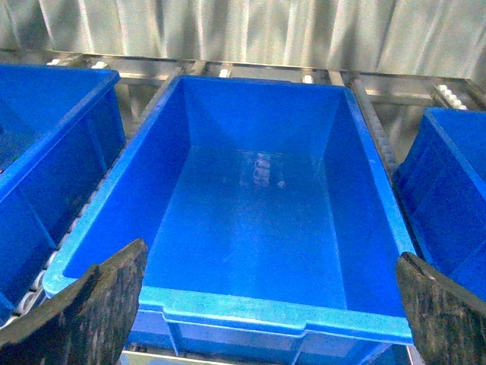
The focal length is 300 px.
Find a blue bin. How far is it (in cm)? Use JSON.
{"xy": [252, 185], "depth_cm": 63.8}
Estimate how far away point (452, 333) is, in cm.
7.7
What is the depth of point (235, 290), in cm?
45.4
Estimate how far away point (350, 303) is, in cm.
42.4
